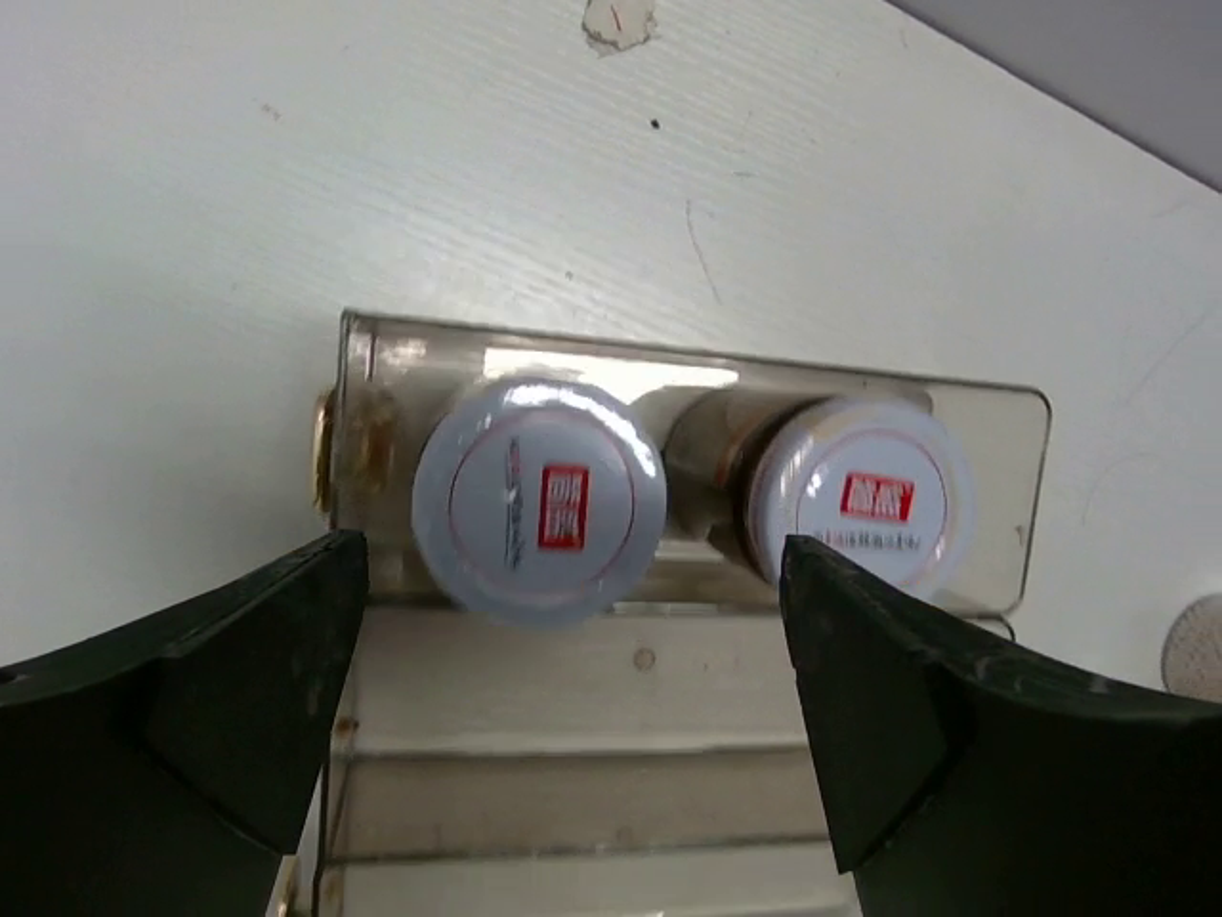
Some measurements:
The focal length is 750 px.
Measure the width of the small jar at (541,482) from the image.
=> 6 centimetres
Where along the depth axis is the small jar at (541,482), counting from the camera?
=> 18 centimetres
